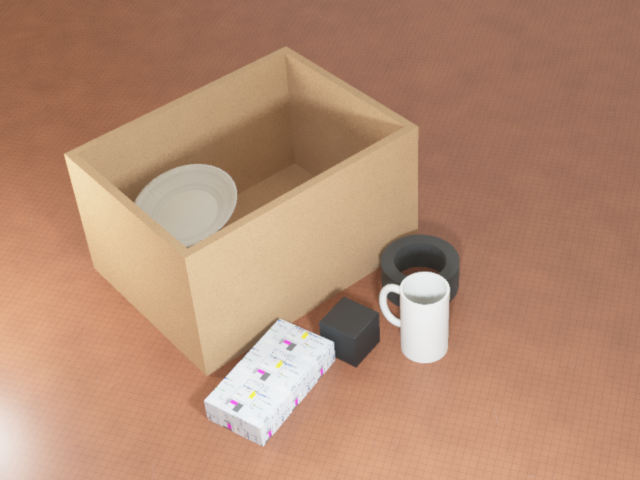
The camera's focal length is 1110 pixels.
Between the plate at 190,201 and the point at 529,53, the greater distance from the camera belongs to the point at 529,53.
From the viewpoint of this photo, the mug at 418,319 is 1.47 meters away.
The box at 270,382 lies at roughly 1.47 meters from the camera.
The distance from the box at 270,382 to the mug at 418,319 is 0.21 meters.
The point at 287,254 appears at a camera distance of 1.52 meters.
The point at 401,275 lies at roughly 1.59 meters from the camera.
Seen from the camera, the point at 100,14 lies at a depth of 2.30 meters.
